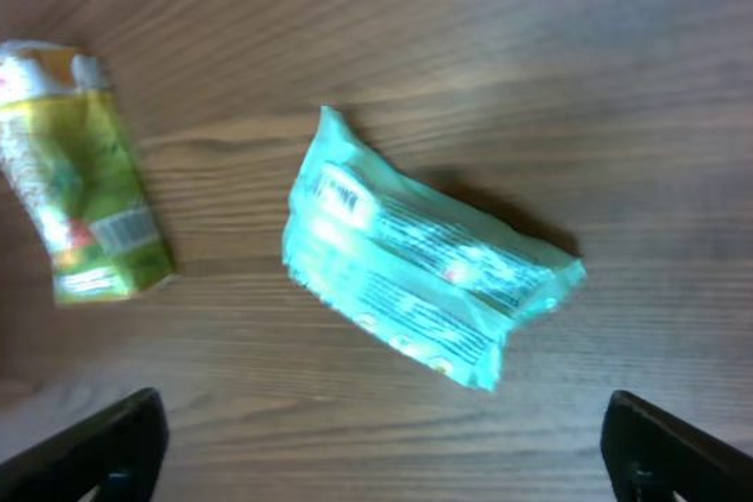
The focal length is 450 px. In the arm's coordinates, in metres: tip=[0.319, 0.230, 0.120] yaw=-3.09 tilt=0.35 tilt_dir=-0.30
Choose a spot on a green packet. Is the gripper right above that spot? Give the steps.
Green packet: at (412, 262)
Spot straight below the gripper: (457, 272)
Gap right in the picture ~ -0.018 m
Gap up in the picture ~ 0.003 m
Picture right, in the arm's axes = (cos(yaw), sin(yaw)) = (cos(-3.09), sin(-3.09)) = (-0.999, -0.052)
Picture up, in the arm's axes = (-sin(yaw), cos(yaw)) = (0.052, -0.999)
Move = gap right * picture right + gap up * picture up = -0.018 * (-0.999, -0.052) + 0.003 * (0.052, -0.999) = (0.018, -0.002) m
Target = tip + move = (0.319, 0.230) + (0.018, -0.002) = (0.337, 0.228) m
Distance to move = sqrt(0.018**2 + (-0.002)**2) = 0.018 m
Lined up (within 0.02 m)? 0.018 < 0.02, so yes
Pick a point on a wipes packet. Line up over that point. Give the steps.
Wipes packet: at (31, 92)
Spot straight below the gripper: (457, 272)
Gap right in the picture ~ -0.206 m
Gap up in the picture ~ 0.067 m
Picture right, in the arm's axes = (cos(yaw), sin(yaw)) = (cos(-3.09), sin(-3.09)) = (-0.999, -0.052)
Picture up, in the arm's axes = (-sin(yaw), cos(yaw)) = (0.052, -0.999)
Move = gap right * picture right + gap up * picture up = -0.206 * (-0.999, -0.052) + 0.067 * (0.052, -0.999) = (0.209, -0.056) m
Target = tip + move = (0.319, 0.230) + (0.209, -0.056) = (0.528, 0.174) m
Distance to move = sqrt(0.209**2 + (-0.056)**2) = 0.216 m
Lined up already (within 0.02 m)? 0.216 >= 0.02, so no
